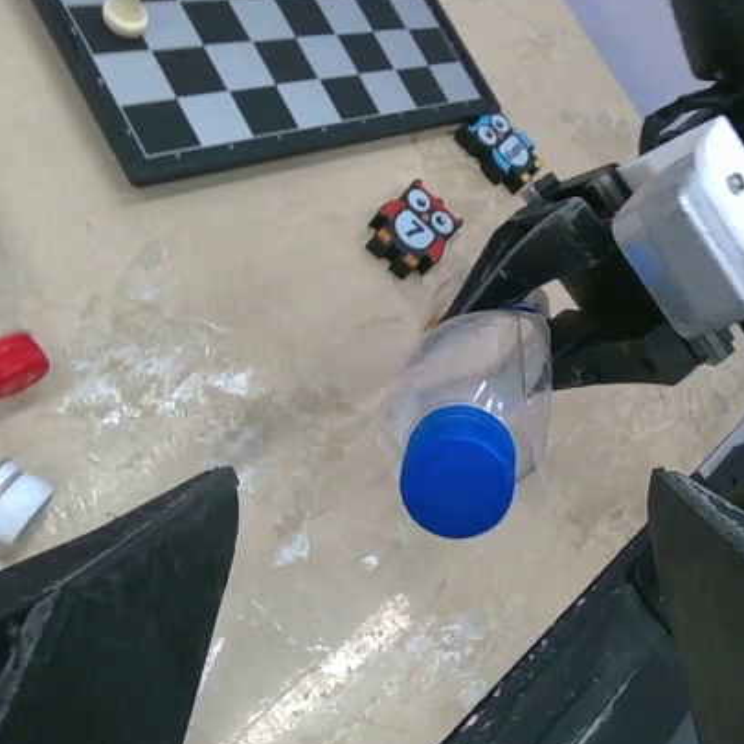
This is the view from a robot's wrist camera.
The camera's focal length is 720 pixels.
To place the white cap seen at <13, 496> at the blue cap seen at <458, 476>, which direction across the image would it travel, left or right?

right

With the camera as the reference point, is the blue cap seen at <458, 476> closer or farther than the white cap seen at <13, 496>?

closer

